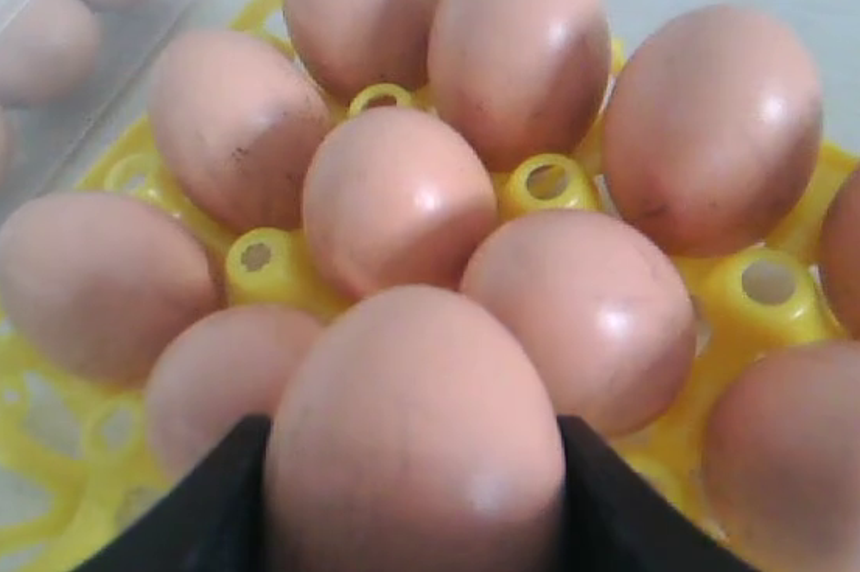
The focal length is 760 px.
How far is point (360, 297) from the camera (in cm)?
16.3
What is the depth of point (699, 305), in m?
0.15
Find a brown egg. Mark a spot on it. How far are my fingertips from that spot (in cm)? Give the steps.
Where the fingertips would meet: at (412, 469), depth ≈ 12.0 cm
Brown egg: at (416, 470), depth ≈ 9.0 cm
Forward = object depth - fingertip depth = 9.0 - 12.0 = -3.0 cm
Right of the fingertips ≈ 0.1 cm
Down from the fingertips ≈ -0.8 cm
Total distance = sqrt(forward^2 + right^2 + down^2) = sqrt((-3.0)^2 + 0.1^2 + (-0.8)^2) = 3.1 cm
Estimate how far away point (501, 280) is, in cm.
13.6
